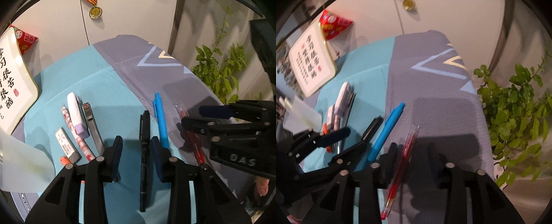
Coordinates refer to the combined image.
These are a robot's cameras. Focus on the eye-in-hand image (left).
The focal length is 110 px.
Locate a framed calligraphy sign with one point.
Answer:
(14, 82)

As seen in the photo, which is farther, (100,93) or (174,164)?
(100,93)

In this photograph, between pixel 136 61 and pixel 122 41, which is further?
pixel 122 41

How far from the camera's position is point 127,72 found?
0.656ft

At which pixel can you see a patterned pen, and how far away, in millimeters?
(76, 136), 126 millimeters

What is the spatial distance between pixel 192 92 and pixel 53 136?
0.26 m

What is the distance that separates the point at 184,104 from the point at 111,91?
12.7 cm

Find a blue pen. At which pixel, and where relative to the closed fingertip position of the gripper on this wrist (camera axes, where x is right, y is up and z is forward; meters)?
[161,121], offset (0.031, 0.023, 0.013)

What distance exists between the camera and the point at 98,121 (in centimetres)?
14.8

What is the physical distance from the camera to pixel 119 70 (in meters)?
0.20

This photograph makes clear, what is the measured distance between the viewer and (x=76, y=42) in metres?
0.36

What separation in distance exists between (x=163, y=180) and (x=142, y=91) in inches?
5.67

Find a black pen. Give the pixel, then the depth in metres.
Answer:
(144, 155), 0.118 metres

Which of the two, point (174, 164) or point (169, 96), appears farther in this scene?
point (169, 96)

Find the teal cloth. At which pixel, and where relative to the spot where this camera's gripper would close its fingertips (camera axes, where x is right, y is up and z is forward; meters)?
[103, 96], offset (-0.058, 0.061, 0.039)

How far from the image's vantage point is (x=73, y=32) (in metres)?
0.31

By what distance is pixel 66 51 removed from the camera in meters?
0.36

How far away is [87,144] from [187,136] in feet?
0.47

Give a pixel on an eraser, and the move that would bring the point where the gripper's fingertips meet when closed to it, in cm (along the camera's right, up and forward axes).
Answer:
[68,146], offset (-9.5, -1.2, -1.5)

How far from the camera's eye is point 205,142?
132mm

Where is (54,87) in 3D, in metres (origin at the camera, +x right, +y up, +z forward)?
(-0.192, 0.059, 0.182)

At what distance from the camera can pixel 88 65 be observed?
0.706 ft

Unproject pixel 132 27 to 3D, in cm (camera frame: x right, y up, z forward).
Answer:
(-3.2, 45.5, 43.0)
